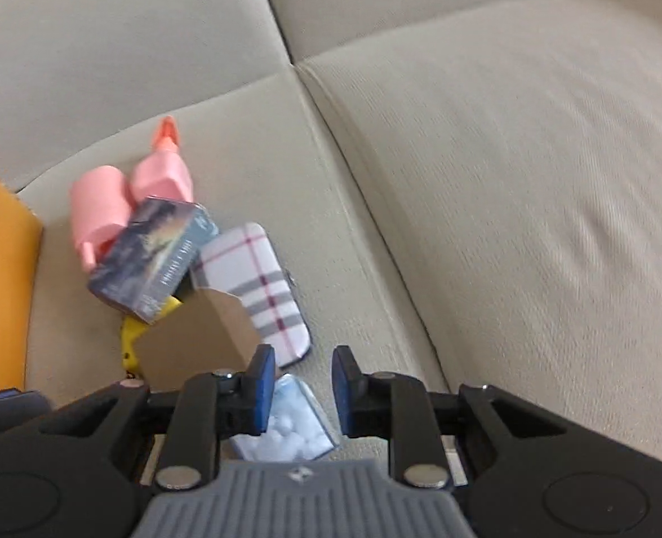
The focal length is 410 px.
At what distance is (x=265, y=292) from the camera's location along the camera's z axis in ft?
0.771

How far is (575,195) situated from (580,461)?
190mm

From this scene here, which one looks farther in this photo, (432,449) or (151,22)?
(151,22)

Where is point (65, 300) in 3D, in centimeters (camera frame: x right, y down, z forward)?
(-22.2, 2.8, 30.3)

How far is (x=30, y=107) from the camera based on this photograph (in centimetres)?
36.1

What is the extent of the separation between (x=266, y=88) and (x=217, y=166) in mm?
99

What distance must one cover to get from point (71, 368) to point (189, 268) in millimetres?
129

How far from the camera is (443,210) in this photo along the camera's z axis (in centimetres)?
22.9

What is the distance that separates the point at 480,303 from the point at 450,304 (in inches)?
0.61

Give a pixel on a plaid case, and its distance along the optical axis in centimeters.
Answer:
[262, 289], 23.7 centimeters

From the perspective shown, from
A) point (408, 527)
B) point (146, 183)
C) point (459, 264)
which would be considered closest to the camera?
point (408, 527)

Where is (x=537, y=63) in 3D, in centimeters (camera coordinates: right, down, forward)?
(16.5, -15.9, 27.4)

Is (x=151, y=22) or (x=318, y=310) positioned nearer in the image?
(x=318, y=310)

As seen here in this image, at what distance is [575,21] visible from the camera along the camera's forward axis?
30.0cm

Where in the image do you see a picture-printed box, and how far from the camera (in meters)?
(152, 264), 0.247 meters

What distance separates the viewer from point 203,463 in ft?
0.196

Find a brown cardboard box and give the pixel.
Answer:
(198, 340)

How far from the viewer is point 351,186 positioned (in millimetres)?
273

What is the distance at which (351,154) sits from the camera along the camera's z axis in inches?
11.21

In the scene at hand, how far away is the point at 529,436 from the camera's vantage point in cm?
7.1
